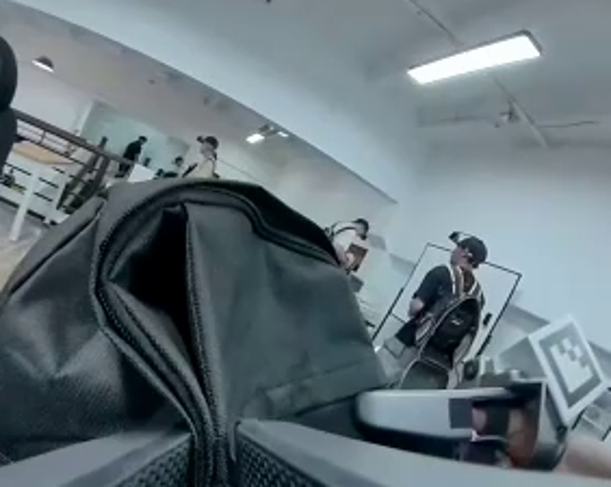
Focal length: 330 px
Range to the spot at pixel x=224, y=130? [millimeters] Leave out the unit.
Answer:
4621
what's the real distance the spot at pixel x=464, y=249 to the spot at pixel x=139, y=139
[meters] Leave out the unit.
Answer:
4.176
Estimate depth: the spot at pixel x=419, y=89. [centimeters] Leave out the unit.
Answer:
393.1
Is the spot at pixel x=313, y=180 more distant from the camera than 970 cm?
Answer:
No.
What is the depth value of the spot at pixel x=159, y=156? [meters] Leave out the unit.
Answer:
4.354
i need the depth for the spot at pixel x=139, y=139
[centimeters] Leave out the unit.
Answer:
414.1
